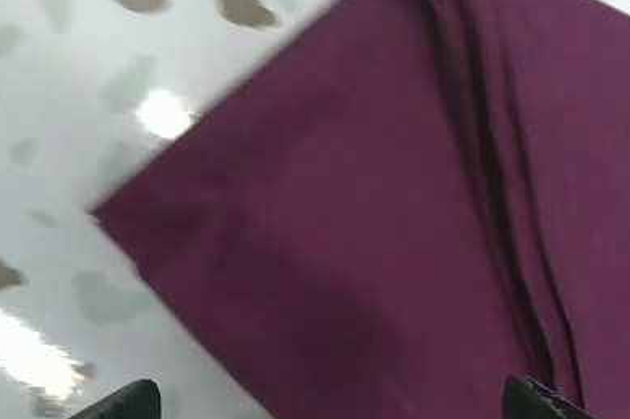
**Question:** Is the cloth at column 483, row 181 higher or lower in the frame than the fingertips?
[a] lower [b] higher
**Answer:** [b]

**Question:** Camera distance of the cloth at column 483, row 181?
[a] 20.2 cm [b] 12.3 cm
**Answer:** [a]

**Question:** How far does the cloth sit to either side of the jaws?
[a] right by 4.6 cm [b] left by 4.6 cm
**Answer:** [a]

